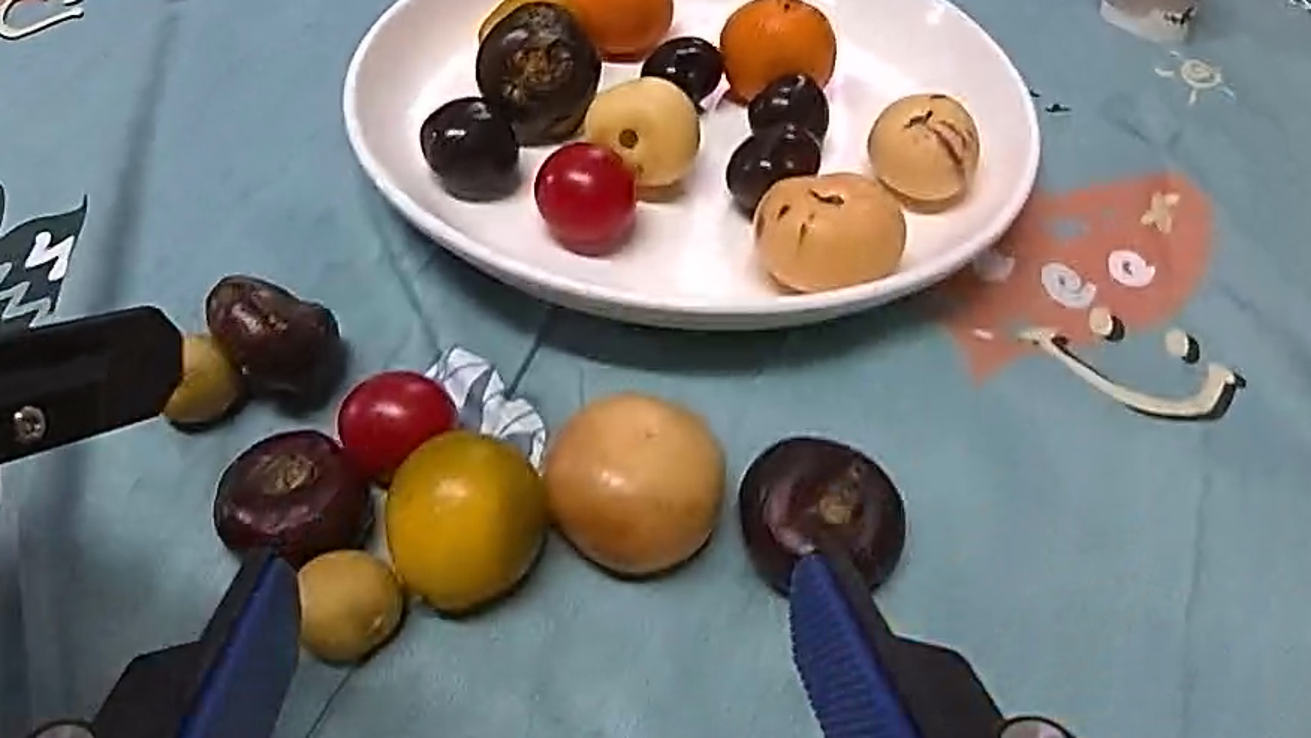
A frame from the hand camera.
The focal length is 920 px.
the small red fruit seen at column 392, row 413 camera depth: 9.2 in
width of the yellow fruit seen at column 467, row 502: 1.5 in
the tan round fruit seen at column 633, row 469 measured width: 1.7 in
